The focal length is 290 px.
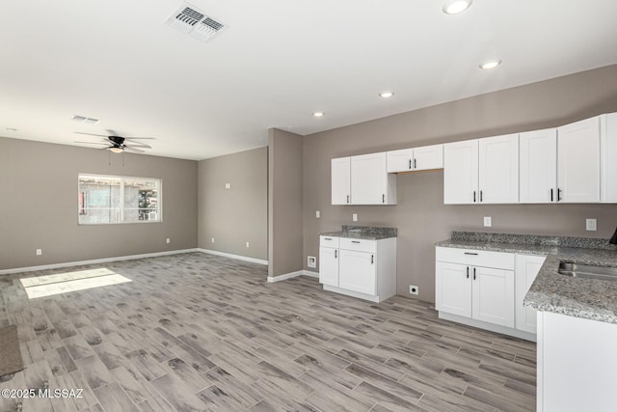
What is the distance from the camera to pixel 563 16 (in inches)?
85.4

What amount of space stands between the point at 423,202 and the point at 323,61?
2391mm

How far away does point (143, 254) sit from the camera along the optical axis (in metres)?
7.64

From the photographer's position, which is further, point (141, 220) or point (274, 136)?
point (141, 220)

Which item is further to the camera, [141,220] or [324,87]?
[141,220]

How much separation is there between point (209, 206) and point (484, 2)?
7.72m

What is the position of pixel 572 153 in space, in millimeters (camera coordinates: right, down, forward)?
(2476, -489, 2729)

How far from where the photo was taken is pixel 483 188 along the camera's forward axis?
3316 mm

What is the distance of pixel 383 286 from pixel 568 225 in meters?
2.19

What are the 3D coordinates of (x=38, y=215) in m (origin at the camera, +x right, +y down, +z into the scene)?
(-5.70, 0.20, 6.12)

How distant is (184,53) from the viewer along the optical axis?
2666 mm

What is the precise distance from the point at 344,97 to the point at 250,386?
3.32 m

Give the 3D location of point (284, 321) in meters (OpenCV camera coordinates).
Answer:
(-0.28, 1.35, 3.40)

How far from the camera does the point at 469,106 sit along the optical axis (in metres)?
3.74

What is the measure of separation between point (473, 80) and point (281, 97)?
2.27 metres

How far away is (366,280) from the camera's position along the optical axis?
4.09 meters

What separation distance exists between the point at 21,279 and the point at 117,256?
76.2 inches

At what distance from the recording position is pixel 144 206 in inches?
310

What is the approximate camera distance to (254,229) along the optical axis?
23.2ft

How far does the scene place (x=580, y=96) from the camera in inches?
119

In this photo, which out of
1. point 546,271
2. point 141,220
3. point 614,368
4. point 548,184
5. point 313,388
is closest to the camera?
point 614,368

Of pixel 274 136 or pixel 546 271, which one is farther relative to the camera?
pixel 274 136

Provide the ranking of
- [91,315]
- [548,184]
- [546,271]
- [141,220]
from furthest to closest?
1. [141,220]
2. [91,315]
3. [548,184]
4. [546,271]
